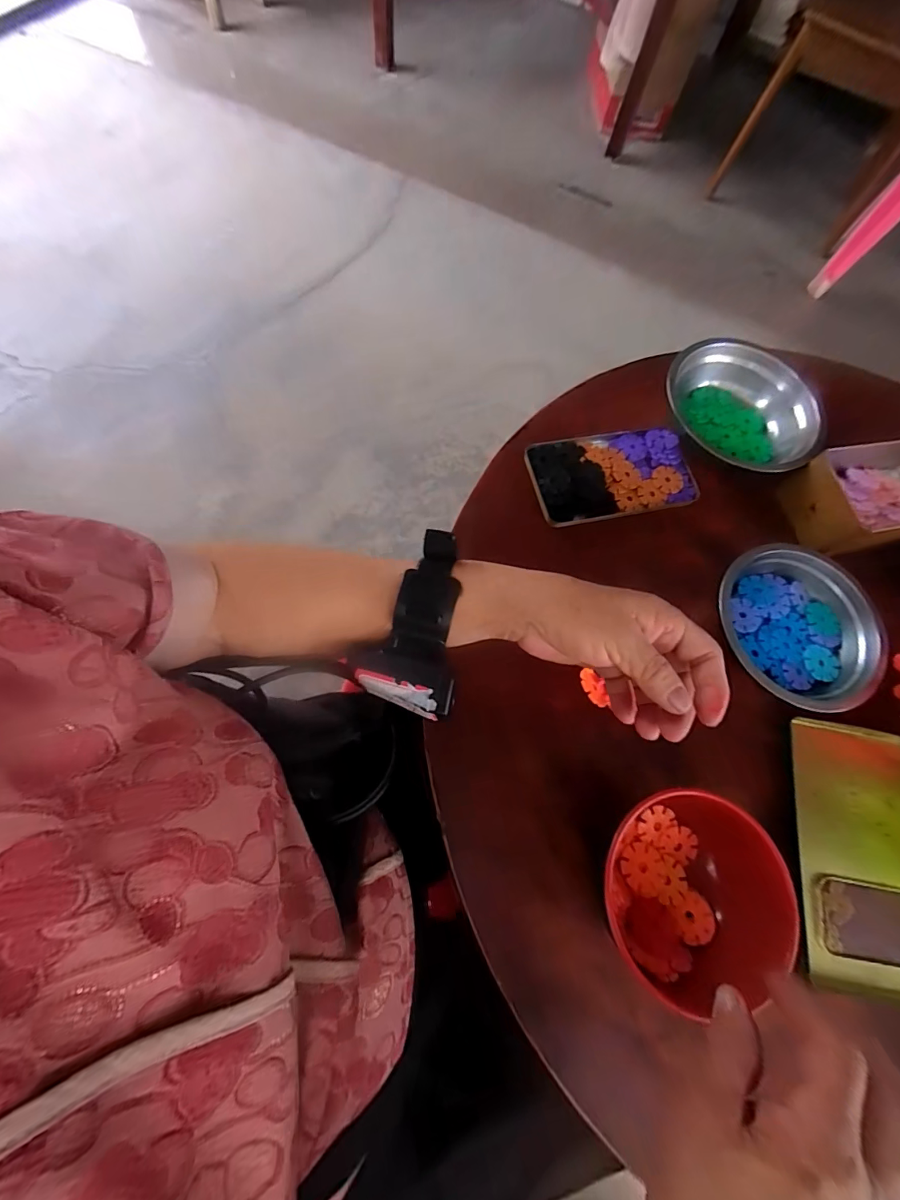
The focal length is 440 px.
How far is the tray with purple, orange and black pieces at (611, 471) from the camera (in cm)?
45.3
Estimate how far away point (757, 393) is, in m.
0.439
